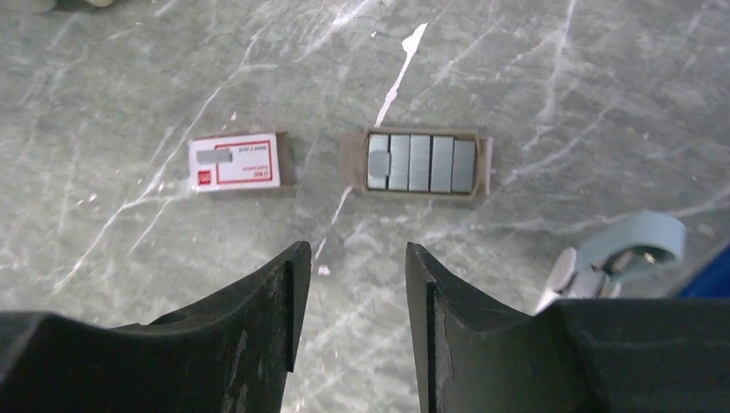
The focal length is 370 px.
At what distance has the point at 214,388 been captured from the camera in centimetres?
6.2

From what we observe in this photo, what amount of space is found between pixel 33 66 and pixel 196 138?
168 mm

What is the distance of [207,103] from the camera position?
0.901 ft

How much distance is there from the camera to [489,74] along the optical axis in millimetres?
231

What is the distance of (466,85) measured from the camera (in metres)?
0.23

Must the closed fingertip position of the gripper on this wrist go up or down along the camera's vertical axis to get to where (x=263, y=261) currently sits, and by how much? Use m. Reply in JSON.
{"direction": "down", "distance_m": 0.022}

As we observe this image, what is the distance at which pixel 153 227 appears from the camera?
0.956 feet

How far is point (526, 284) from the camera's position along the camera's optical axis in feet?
0.77

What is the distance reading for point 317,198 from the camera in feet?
0.85

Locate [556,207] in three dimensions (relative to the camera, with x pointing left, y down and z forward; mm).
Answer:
(-113, 2, 227)

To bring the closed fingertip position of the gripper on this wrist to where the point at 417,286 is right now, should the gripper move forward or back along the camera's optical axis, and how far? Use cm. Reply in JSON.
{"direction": "back", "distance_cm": 3.7}

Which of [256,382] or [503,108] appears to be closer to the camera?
[256,382]

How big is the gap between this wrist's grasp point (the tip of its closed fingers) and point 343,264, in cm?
11.3

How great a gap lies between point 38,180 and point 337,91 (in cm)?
27.4

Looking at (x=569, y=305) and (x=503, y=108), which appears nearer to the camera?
(x=569, y=305)

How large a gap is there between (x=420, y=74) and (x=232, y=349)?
211 millimetres

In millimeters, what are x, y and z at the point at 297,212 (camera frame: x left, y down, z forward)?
(53, 6, 264)

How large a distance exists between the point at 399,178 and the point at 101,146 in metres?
0.24

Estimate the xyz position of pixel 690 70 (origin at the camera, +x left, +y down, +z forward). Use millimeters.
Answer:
(-179, -75, 207)

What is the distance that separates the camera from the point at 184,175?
283 millimetres

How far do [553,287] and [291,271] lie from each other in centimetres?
16.8

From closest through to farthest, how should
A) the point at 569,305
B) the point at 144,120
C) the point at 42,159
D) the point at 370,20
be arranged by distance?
the point at 569,305
the point at 370,20
the point at 144,120
the point at 42,159

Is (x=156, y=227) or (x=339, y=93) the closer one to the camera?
(x=339, y=93)

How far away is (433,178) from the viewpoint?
0.24 m

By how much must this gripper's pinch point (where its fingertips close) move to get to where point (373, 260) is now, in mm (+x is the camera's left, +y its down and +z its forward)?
(-7, 19, 105)

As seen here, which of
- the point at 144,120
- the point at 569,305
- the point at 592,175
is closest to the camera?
the point at 569,305

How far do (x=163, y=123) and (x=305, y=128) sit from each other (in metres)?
0.12
